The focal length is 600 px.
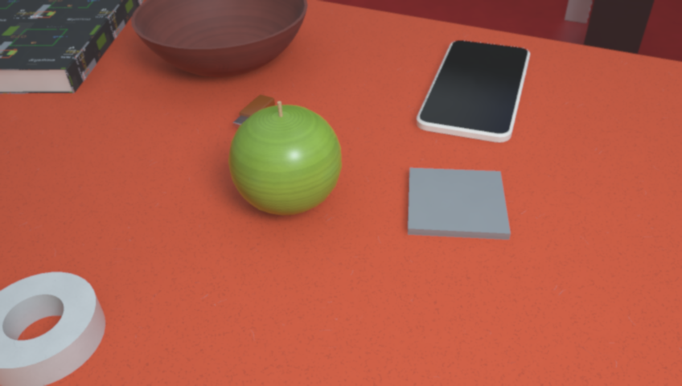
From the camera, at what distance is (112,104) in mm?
540

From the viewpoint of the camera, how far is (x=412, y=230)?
39.5 cm

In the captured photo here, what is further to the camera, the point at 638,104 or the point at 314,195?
the point at 638,104

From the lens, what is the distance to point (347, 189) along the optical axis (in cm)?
43.7

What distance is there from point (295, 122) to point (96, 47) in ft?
1.063

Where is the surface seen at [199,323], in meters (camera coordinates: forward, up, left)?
(0.347, -0.076, 0.082)

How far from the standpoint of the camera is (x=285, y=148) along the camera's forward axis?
370mm

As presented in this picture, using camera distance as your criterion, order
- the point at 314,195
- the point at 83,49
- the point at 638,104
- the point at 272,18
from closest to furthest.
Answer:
the point at 314,195, the point at 638,104, the point at 83,49, the point at 272,18

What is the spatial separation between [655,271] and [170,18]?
494 millimetres

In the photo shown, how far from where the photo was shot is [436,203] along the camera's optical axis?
414 millimetres

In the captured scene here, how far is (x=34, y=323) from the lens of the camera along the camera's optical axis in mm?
351

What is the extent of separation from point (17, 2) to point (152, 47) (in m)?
0.254

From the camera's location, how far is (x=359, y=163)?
0.460 meters

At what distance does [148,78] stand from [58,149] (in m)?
0.123

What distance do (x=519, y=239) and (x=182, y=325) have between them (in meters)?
0.219

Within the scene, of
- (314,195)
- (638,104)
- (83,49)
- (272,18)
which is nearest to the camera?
(314,195)

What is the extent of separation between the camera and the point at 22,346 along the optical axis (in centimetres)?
31.5

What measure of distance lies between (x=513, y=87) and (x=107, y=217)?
1.149 ft

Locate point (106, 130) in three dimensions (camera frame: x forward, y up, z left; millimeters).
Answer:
(507, 53, 199)

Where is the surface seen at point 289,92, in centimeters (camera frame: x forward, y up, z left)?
(54.6, 9.2, 4.7)

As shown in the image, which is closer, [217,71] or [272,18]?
[217,71]

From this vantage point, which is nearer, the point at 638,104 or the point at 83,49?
the point at 638,104

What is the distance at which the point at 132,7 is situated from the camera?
68.9cm
